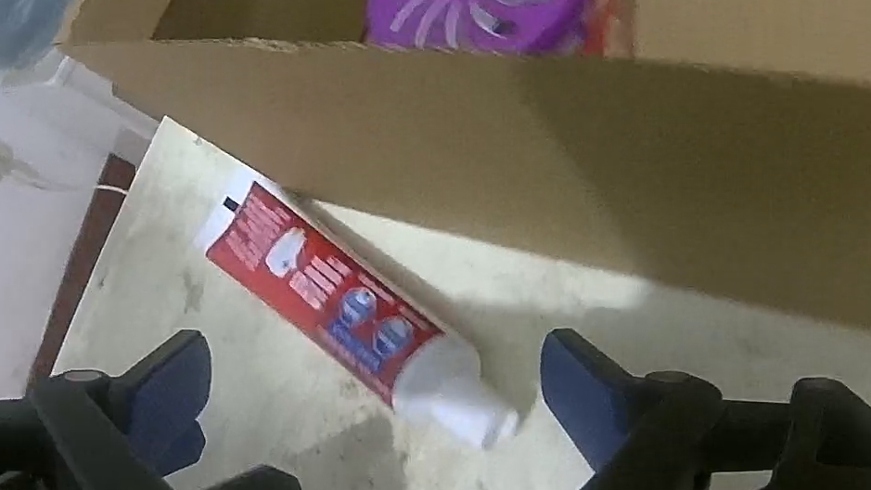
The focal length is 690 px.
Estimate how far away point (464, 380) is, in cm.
18.8
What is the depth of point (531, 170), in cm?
13.1
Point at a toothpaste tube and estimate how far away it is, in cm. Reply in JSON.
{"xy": [313, 281], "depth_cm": 21.5}
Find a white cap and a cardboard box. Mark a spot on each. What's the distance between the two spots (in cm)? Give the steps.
White cap: pixel (467, 407), depth: about 18.5 cm
Cardboard box: pixel (807, 139), depth: about 7.7 cm
Gap across the image: about 7.7 cm
Depth gap = 18.5 - 7.7 = 10.8 cm
Total distance = sqrt(gap across the image^2 + depth gap^2) = sqrt(7.7^2 + 10.8^2) = 13.3 cm
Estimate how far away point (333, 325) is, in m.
0.206
